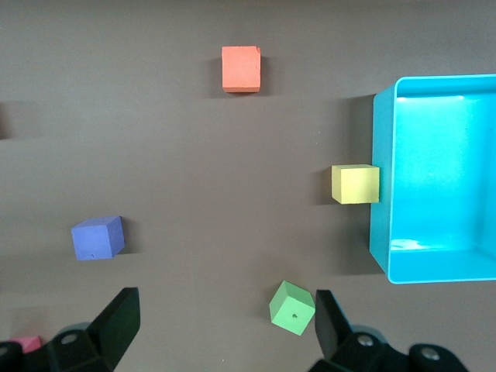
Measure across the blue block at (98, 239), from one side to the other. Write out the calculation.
Actual size ≈ 7.0 cm
Edges: (95, 219), (101, 258)
Apparent size = √((101 - 95)² + (258 - 219)²) = 39 px
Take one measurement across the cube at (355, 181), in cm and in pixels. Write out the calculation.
Actual size ≈ 6.3 cm
Edges: (355, 165), (355, 203)
Apparent size = 203 - 165 = 38 px
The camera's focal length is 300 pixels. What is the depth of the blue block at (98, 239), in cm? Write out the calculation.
Distance = focal length × actual size / apparent size = 300 × 7.0 / 39 = 53.8 cm
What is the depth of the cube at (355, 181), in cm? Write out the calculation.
Distance = focal length × actual size / apparent size = 300 × 6.3 / 38 = 49.7 cm
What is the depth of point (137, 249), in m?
0.574
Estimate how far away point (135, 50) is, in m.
0.512
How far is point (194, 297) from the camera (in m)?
0.591
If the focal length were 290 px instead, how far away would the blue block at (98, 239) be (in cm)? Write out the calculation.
Distance = focal length × actual size / apparent size = 290 × 7.0 / 39 = 52.1 cm
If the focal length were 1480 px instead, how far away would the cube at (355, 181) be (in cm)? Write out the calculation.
Distance = focal length × actual size / apparent size = 1480 × 6.3 / 38 = 245.4 cm
